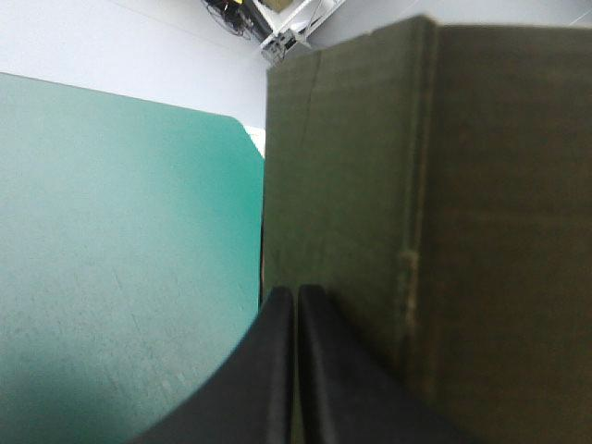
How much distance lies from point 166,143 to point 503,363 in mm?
635

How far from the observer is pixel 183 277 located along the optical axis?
1.750 ft

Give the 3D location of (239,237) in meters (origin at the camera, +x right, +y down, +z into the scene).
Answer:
(-0.078, 0.056, 0.672)

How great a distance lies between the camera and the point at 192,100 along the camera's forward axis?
904mm

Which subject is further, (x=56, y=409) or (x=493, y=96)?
(x=56, y=409)

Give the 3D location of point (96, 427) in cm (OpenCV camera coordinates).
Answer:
(-15.4, 18.1, 36.5)

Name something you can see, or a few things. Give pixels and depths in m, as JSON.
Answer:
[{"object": "cover", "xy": [121, 232], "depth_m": 0.503}]

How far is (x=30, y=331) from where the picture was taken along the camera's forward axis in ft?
1.22

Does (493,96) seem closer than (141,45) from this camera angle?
Yes

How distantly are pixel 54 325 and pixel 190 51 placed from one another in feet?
2.56

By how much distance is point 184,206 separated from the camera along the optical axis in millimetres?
616

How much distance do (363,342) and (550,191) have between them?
0.04 metres

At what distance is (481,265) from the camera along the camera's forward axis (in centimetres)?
8.2

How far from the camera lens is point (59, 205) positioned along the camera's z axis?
1.522 feet

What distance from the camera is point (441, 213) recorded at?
80 millimetres

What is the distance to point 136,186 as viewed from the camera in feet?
1.86

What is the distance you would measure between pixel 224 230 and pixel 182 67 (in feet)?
1.51

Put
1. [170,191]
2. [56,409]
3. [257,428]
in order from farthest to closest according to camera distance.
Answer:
[170,191], [56,409], [257,428]
